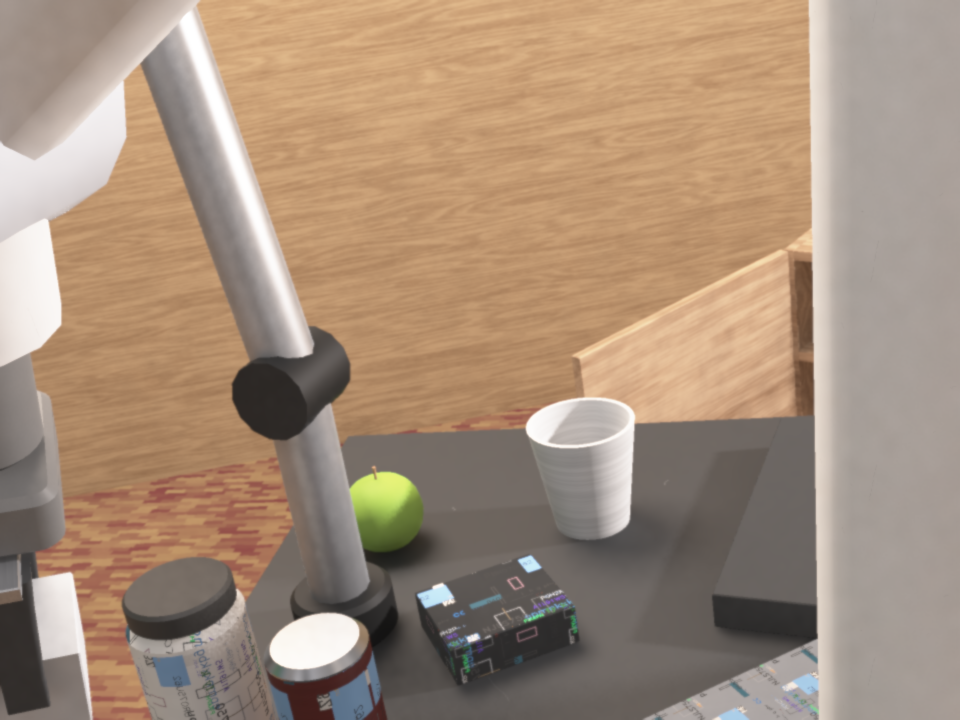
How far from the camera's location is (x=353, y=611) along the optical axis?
2.646 ft

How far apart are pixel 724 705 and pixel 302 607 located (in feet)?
0.935

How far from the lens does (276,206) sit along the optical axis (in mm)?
2833

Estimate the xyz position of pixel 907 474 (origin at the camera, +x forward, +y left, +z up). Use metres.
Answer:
(0.321, -0.112, -0.030)

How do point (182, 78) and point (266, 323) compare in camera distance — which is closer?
point (182, 78)

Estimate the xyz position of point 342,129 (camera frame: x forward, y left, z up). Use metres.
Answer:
(2.788, 0.313, 0.525)

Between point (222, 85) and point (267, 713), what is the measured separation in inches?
14.10

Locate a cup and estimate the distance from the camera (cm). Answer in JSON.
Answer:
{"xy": [586, 470], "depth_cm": 87.3}

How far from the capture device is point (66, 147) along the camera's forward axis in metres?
0.375

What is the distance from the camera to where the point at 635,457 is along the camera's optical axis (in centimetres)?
101.1

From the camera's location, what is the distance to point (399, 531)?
907 millimetres

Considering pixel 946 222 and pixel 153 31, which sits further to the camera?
pixel 153 31

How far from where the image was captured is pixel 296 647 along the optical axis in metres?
0.606

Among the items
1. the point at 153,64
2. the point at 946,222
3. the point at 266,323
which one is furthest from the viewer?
the point at 266,323

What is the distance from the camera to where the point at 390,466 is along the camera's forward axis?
1062 millimetres

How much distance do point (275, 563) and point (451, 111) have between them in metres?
2.002

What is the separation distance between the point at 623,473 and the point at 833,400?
562mm

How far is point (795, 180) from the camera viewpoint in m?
2.979
